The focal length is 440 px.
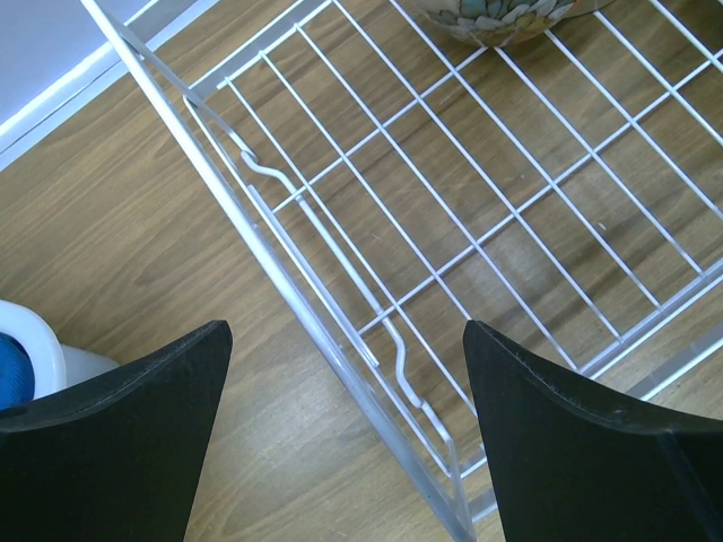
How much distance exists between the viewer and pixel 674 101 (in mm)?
274

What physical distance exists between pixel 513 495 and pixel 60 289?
1.092ft

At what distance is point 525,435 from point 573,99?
258 mm

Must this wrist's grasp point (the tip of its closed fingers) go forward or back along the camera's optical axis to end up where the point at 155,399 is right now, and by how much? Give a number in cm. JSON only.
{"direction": "back", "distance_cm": 5.2}

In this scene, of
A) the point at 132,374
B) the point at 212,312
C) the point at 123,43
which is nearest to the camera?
the point at 132,374

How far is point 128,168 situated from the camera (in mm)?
319

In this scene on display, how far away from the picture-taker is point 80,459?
7.2 centimetres

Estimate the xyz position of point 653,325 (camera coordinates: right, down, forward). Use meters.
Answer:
(0.169, 0.029, 0.256)

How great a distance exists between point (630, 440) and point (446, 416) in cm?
22.2

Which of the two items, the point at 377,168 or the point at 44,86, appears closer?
the point at 377,168

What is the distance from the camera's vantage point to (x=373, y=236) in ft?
0.950

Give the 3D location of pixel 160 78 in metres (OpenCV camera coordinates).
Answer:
(-0.151, -0.147, 0.325)

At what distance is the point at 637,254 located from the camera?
267mm

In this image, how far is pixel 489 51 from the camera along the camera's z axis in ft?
0.963

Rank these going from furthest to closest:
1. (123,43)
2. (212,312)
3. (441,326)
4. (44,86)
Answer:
(44,86)
(212,312)
(441,326)
(123,43)

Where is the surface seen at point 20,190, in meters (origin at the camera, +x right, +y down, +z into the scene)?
(-0.259, -0.065, 0.329)

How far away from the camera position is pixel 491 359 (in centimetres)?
12.1

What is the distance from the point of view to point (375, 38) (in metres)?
0.306

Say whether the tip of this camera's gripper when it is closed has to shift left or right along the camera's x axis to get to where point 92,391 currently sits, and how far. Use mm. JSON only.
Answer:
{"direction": "left", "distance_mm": 48}

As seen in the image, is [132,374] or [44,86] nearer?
[132,374]

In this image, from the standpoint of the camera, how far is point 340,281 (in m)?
0.289

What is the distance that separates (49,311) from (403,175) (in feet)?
0.884

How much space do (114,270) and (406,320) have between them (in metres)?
0.210

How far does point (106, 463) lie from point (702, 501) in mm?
91

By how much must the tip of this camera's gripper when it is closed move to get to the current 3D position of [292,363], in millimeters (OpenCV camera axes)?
(-41, 37, 138)

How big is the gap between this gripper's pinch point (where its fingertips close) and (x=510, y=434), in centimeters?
6.3

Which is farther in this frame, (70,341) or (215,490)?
(70,341)
